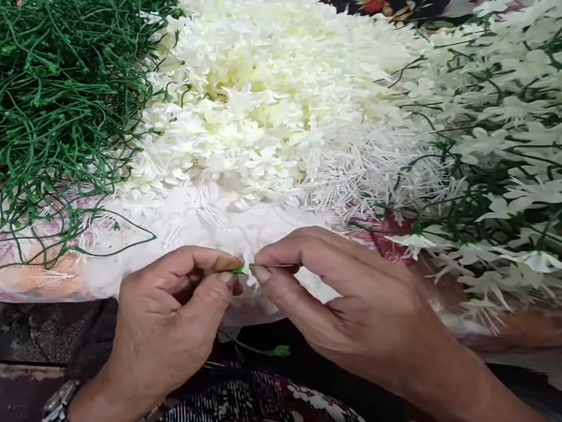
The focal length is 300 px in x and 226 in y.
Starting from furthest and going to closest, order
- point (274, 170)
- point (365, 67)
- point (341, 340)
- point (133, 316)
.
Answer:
point (365, 67) > point (274, 170) > point (341, 340) > point (133, 316)

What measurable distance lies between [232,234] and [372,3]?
1.546 ft

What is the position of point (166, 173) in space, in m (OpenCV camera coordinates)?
(-0.096, -0.040, 0.247)

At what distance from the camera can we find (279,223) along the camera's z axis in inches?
11.23

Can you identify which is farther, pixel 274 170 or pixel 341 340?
pixel 274 170

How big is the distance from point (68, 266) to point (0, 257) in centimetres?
5.8

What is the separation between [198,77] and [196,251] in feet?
0.695

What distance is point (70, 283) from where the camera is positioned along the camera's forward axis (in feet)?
0.659

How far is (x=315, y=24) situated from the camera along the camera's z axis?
297 millimetres

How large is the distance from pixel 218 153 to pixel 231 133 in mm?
27

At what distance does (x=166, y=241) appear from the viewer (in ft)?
0.778

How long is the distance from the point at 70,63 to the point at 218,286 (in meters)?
0.247

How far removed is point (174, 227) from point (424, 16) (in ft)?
1.708

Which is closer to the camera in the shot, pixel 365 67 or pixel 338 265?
pixel 338 265

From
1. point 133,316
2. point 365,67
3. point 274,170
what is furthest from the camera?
point 365,67

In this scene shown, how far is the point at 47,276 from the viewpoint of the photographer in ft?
0.641

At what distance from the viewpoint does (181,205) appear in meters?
0.257

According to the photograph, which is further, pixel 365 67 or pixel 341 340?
pixel 365 67

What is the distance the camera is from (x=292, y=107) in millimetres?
281

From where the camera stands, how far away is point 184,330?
155 mm

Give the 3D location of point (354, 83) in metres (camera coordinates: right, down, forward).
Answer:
(0.078, -0.183, 0.351)

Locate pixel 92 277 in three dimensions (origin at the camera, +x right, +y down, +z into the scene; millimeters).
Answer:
(-139, 72, 209)

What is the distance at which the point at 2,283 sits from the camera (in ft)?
0.600
